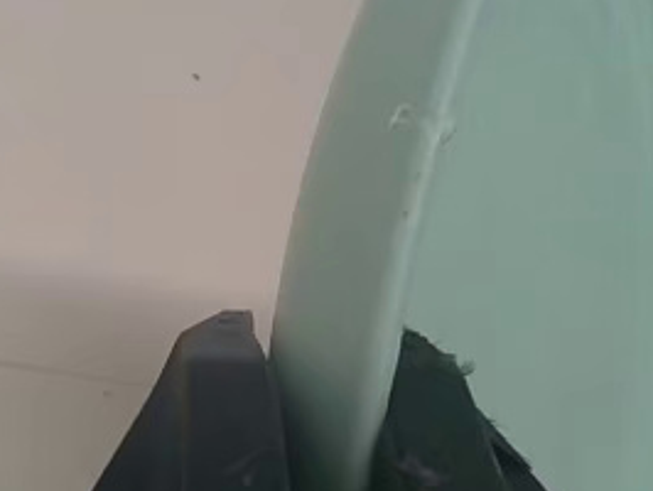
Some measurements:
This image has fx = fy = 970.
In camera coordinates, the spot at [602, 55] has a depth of 0.184m.
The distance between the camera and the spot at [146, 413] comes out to 0.074m.
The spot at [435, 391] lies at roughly 0.076m from the camera.
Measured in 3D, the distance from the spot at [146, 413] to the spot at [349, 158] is 0.026m.
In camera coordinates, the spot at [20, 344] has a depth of 0.290m.
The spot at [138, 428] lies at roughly 0.072m from the camera.
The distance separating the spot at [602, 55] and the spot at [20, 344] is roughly 0.190m.
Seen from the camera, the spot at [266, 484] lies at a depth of 0.066m.
